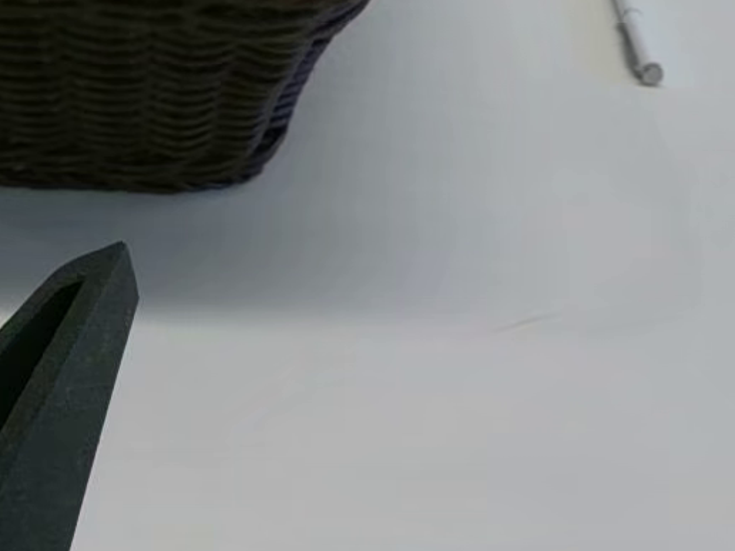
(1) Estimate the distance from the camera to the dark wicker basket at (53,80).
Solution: 11.0 in.
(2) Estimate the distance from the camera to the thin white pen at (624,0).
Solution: 17.6 in.
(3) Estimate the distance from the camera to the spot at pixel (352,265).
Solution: 12.4 in.
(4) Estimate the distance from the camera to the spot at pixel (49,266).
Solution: 11.8 in.
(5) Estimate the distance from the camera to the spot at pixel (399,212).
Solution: 13.2 in.
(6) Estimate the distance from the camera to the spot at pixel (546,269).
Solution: 12.7 in.
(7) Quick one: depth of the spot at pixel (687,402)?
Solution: 11.3 in.
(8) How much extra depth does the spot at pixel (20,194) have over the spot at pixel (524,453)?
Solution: 2.2 in.
